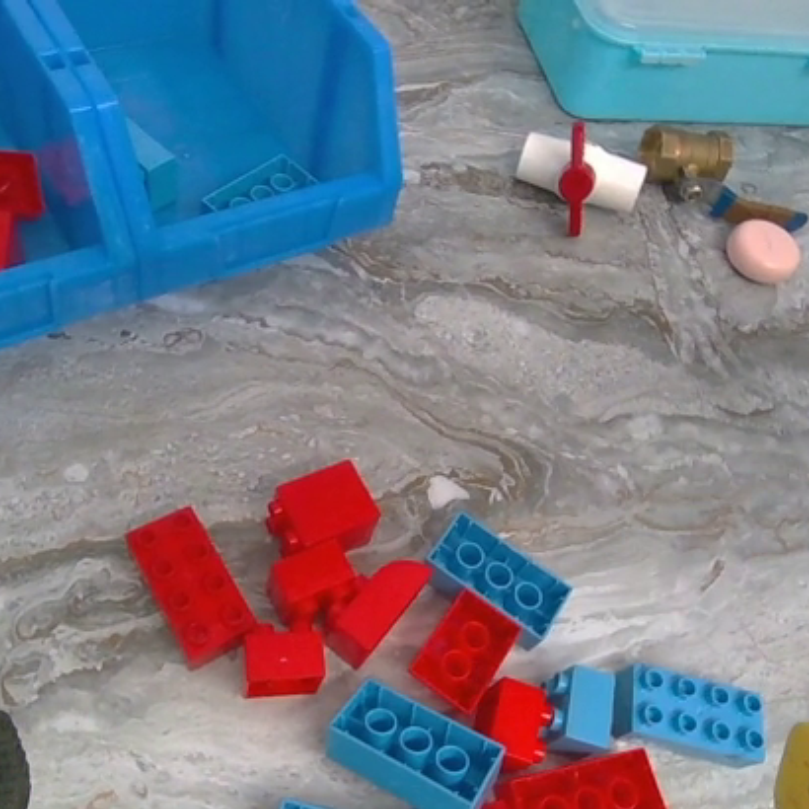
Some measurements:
Which side should I shove the red lego at (190, 583) from, right or left, so it slides out of the frame across the more distant side edge? left
In a mirror-image copy of the picture, is the red lego at (190, 583) farther left than the bright red rectangular plastic brick at (598, 800)? no
Swinging the camera to the right, is the bright blue rectangular plastic bin at (239, 83) lost from view earlier or later than the middle of the current shot? earlier
